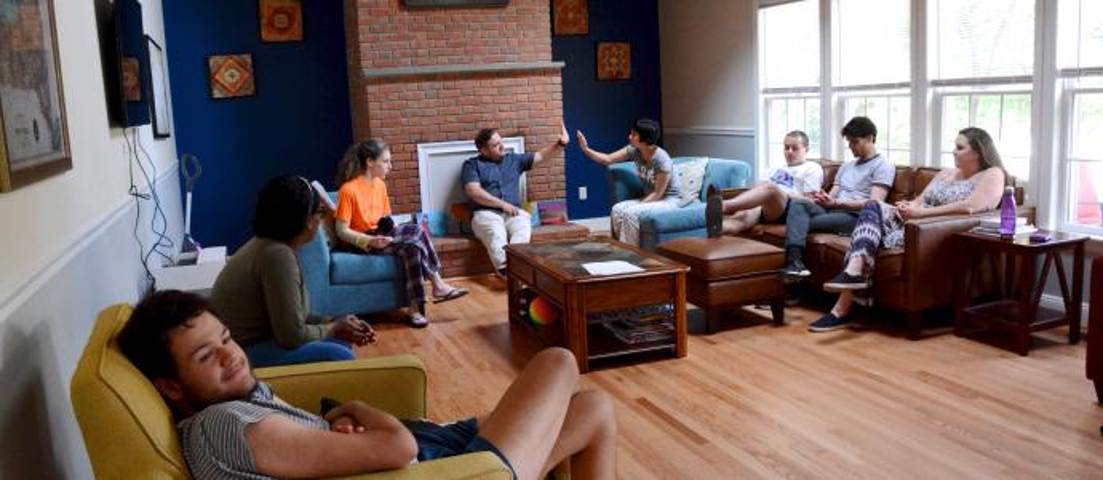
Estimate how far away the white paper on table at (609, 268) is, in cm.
410.5
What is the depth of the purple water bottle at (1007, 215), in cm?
413.3
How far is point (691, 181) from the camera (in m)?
6.441
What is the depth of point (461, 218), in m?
6.484
